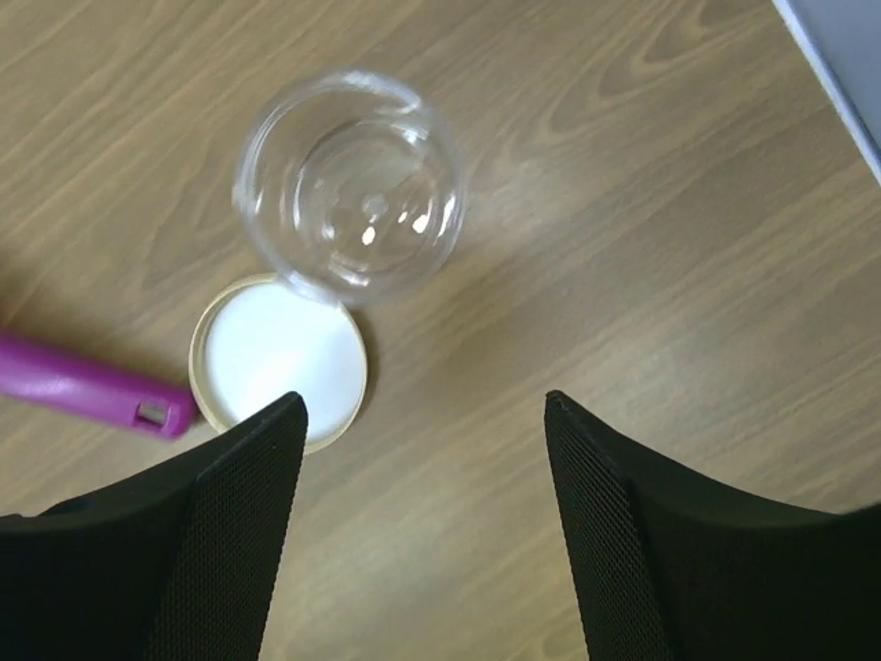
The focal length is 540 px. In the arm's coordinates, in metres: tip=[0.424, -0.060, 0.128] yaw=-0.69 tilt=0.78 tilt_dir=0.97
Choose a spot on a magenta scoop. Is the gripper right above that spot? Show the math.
Magenta scoop: at (41, 375)
Spot straight below the gripper: (450, 354)
Offset right in the picture ≈ -0.178 m
Offset up in the picture ≈ -0.006 m
Picture right, in the arm's axes = (cos(yaw), sin(yaw)) = (cos(-0.69), sin(-0.69)) = (0.771, -0.637)
Picture up, in the arm's axes = (-sin(yaw), cos(yaw)) = (0.637, 0.771)
Move = offset right × picture right + offset up × picture up = -0.178 × (0.771, -0.637) + (-0.006) × (0.637, 0.771) = (-0.141, 0.109) m
Goal = tip + move = (0.424, -0.060) + (-0.141, 0.109) = (0.283, 0.049) m
Length of the move = √((-0.141)² + 0.109²) = 0.178 m
Lined up (within 0.02 m)? 0.178 ≥ 0.02, so no
